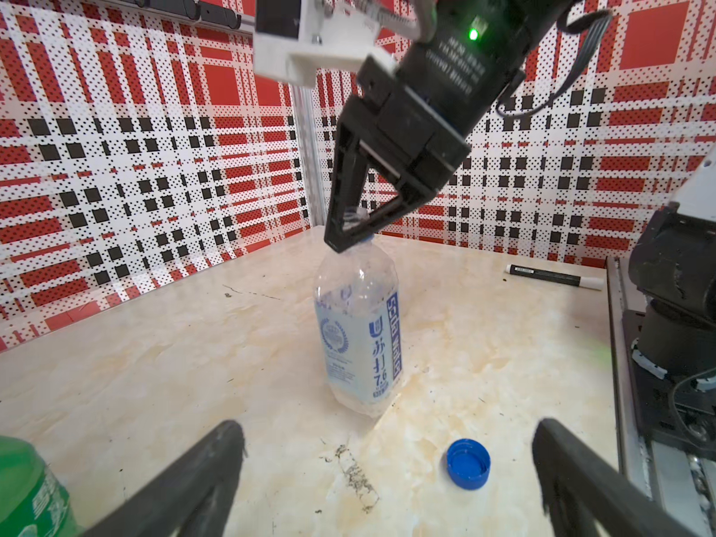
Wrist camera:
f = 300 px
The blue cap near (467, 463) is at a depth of 23.4 centimeters.
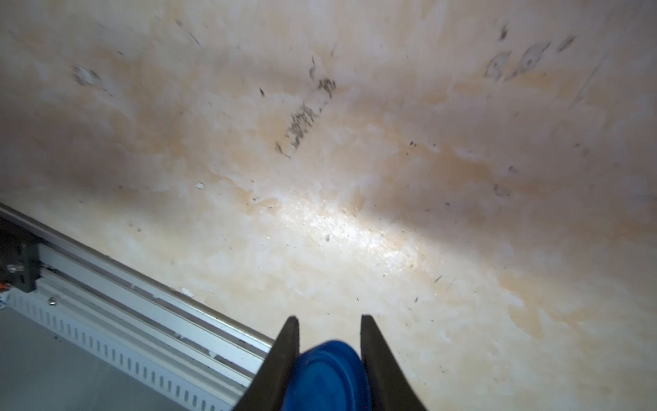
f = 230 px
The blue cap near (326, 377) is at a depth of 7.3 centimeters.
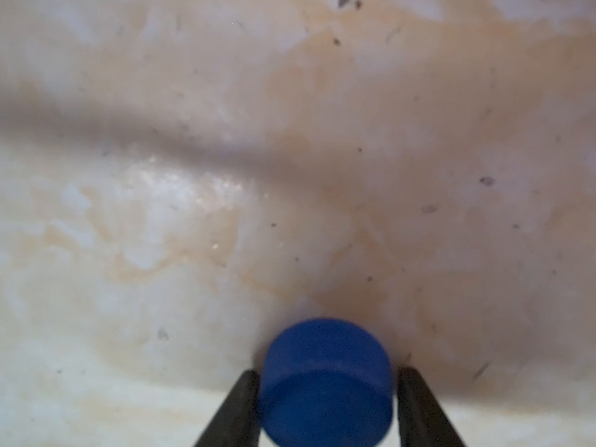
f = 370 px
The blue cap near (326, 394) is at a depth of 8.6 centimeters.
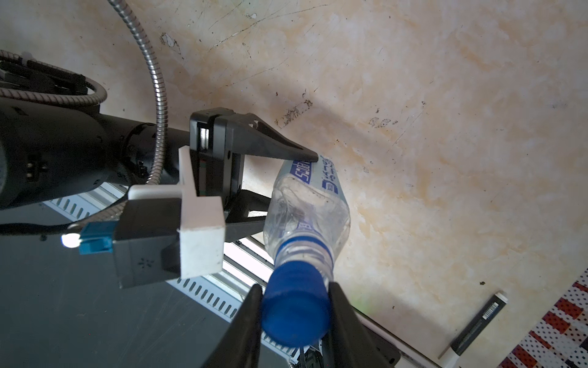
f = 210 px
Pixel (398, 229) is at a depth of 31.5 centimeters.
